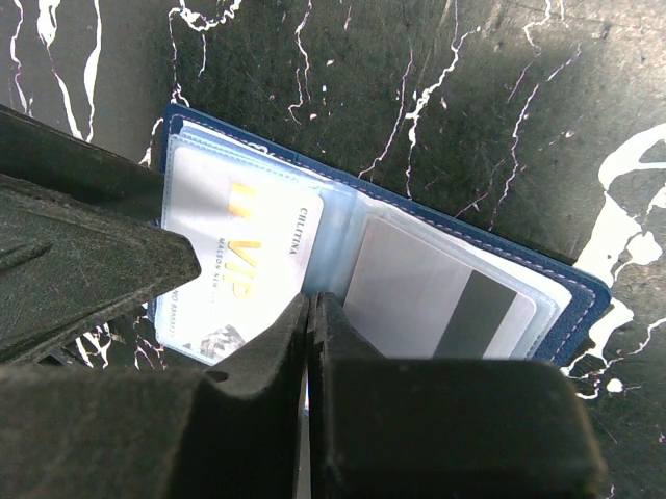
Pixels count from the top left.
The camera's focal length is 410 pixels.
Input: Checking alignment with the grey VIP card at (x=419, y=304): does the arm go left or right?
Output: Going by the photo, right.
